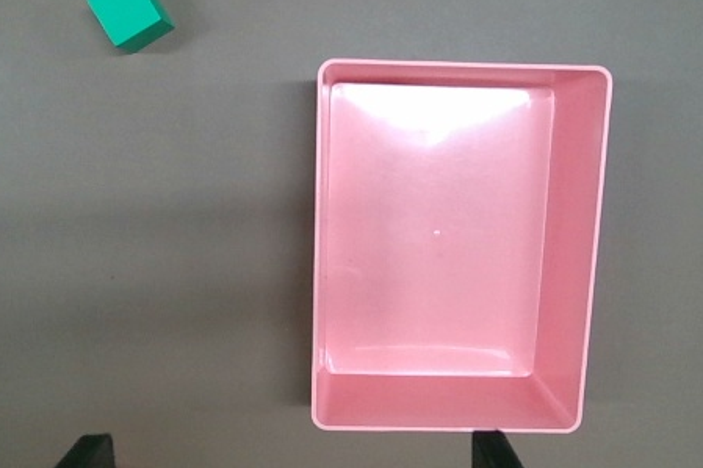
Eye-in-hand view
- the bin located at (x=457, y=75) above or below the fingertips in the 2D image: above
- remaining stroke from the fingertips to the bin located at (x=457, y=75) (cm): 39.8
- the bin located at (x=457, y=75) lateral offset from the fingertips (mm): right by 126
